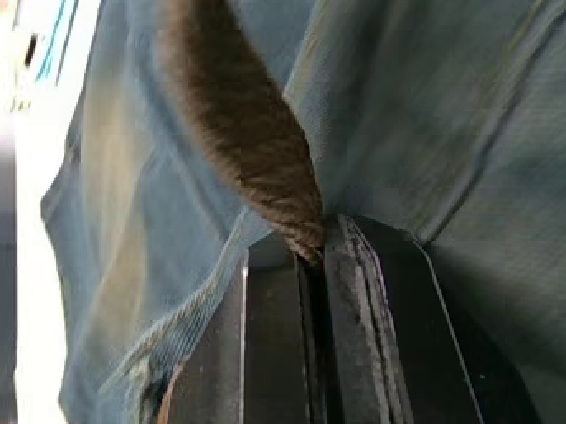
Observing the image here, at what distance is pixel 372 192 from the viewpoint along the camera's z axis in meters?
0.103

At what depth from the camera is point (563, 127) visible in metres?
0.076

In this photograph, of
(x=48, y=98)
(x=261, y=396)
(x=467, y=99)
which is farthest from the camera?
(x=48, y=98)

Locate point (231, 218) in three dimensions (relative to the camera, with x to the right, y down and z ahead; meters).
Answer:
(-0.013, 0.001, 0.155)

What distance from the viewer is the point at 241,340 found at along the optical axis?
66 mm

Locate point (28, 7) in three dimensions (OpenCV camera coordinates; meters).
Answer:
(-0.218, -0.176, 0.551)

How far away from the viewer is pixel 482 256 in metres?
0.087

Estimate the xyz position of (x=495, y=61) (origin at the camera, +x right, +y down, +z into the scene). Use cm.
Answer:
(2.8, -2.0, 8.4)

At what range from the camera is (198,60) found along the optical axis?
69 millimetres

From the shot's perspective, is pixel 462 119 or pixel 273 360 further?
pixel 462 119

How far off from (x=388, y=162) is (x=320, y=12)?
2.9 centimetres

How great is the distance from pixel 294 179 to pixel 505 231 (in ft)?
0.095

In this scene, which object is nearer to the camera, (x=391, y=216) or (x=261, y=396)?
(x=261, y=396)

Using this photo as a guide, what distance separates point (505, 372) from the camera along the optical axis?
6.3 centimetres

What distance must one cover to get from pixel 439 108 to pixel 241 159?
3.3 centimetres

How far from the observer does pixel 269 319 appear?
6.8cm

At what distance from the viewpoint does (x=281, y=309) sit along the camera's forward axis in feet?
0.227

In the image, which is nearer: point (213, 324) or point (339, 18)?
point (213, 324)

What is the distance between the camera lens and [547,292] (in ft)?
0.261

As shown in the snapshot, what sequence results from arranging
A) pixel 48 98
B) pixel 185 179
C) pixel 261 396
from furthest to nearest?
1. pixel 48 98
2. pixel 185 179
3. pixel 261 396

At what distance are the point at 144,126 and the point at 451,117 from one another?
169 millimetres

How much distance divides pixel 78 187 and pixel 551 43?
0.325m

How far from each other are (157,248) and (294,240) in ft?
0.478
